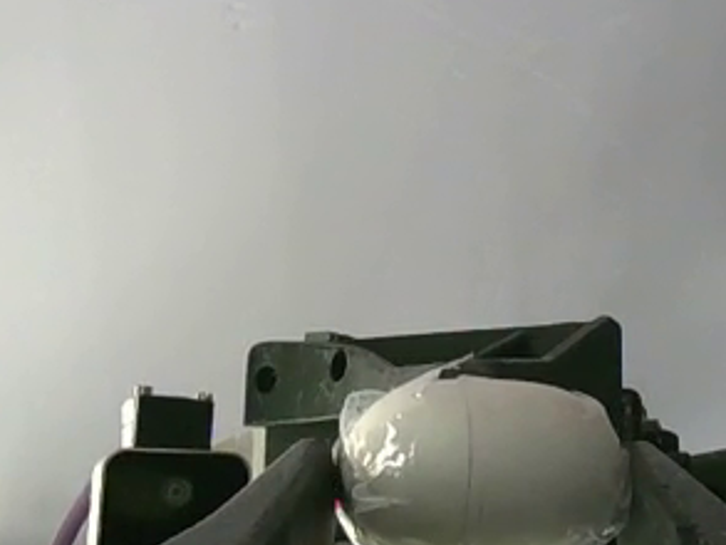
distance camera to the point at (33,313) - 75.5 centimeters
the point at (392,509) distance from the point at (33,313) - 67.8 centimeters
the point at (392,509) depth value - 12.4 centimeters
depth order the point at (244,35) vs the point at (192,489) - farther - the point at (244,35)
the point at (149,65) distance to camera - 68.3 centimeters
camera-to-point at (159,437) distance - 29.0 centimeters
